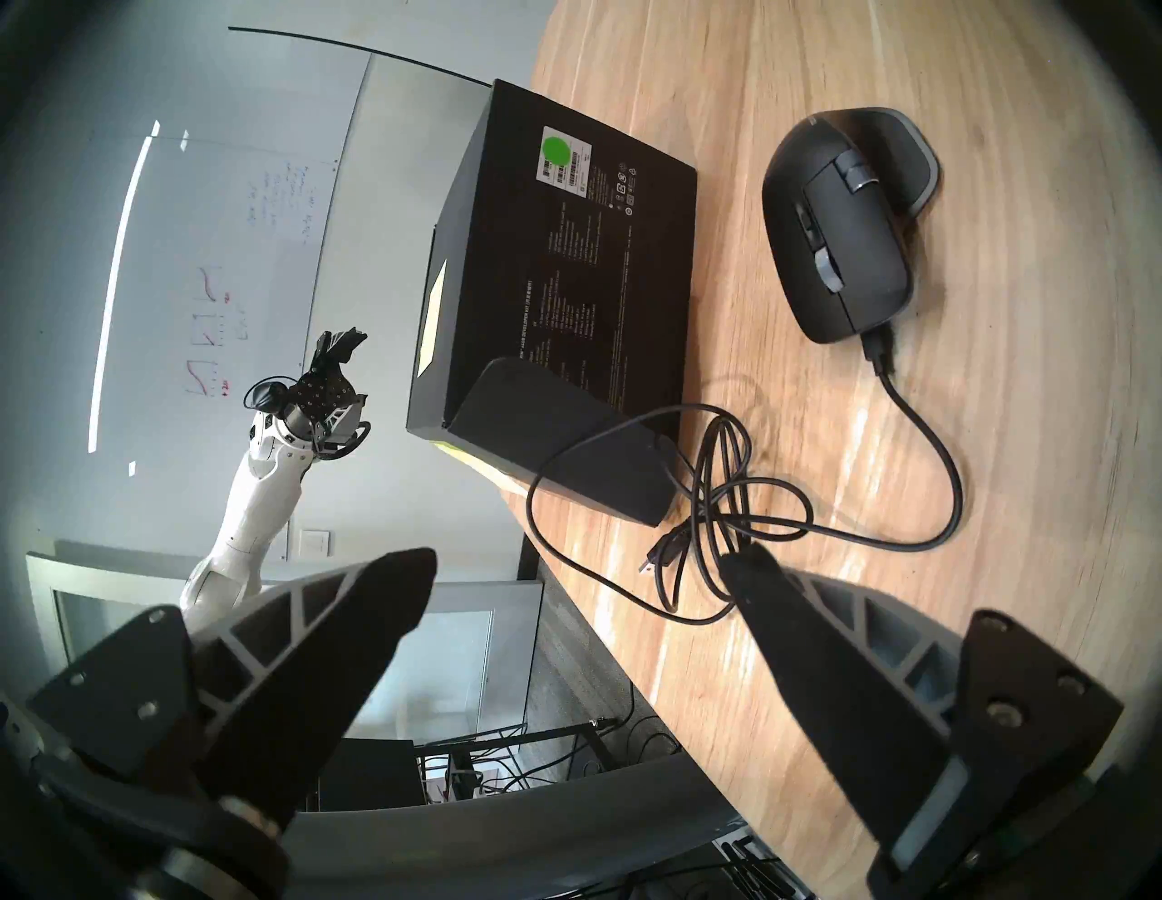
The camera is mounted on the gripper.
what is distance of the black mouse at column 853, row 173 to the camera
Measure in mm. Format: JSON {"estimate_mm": 151}
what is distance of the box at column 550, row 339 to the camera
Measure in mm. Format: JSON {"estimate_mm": 254}
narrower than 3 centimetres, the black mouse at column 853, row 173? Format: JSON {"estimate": false}
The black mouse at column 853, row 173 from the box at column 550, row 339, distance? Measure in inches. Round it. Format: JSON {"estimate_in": 7}
